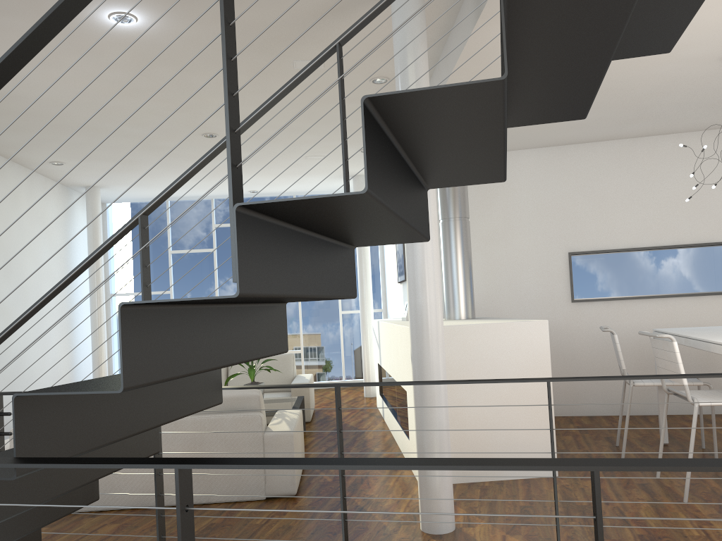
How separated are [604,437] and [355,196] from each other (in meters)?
3.72

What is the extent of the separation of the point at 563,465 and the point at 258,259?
665 mm

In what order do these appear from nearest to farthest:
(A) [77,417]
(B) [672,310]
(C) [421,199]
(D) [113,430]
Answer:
(A) [77,417] < (D) [113,430] < (C) [421,199] < (B) [672,310]

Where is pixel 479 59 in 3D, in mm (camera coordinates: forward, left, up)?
(3195, -604, 1163)

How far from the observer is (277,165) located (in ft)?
20.2

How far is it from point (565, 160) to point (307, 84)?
2.31 meters

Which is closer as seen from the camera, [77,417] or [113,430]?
[77,417]

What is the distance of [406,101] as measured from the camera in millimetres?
1114

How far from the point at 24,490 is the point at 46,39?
42.4 inches

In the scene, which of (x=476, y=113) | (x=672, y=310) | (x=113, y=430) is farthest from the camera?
(x=672, y=310)

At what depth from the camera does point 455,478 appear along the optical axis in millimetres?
3333

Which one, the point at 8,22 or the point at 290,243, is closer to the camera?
the point at 290,243

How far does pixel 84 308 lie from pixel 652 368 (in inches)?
225

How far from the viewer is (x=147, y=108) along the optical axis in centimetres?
428

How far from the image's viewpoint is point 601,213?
5.02m

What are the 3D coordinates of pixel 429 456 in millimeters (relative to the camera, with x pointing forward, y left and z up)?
(2626, -286, -712)

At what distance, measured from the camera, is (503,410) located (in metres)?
3.36

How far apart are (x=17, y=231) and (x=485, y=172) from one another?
5.01 meters

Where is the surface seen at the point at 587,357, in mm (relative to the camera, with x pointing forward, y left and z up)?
(5025, -1822, -568)

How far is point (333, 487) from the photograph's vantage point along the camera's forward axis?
3.39 meters

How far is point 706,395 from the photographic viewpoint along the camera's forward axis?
3.05m

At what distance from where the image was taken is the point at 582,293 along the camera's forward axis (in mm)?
5128
